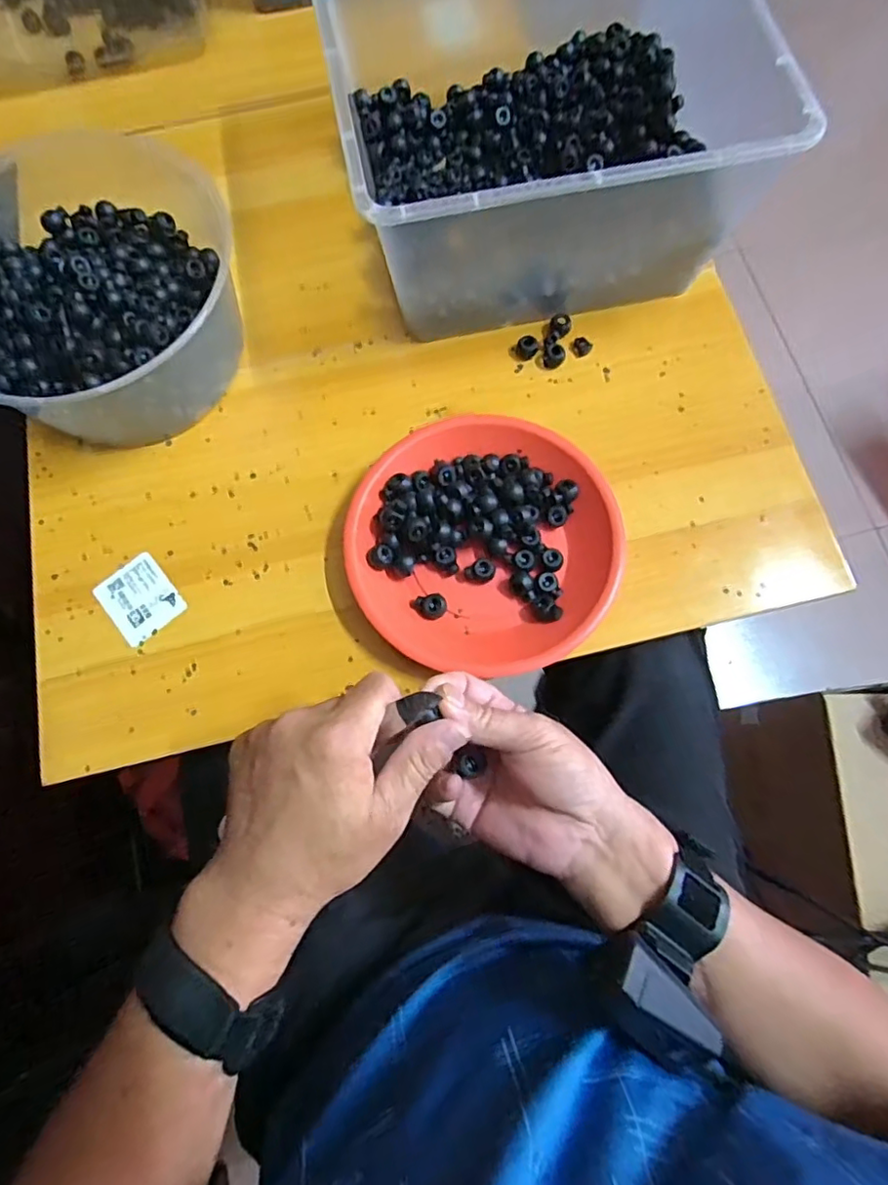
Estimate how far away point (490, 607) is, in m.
0.42
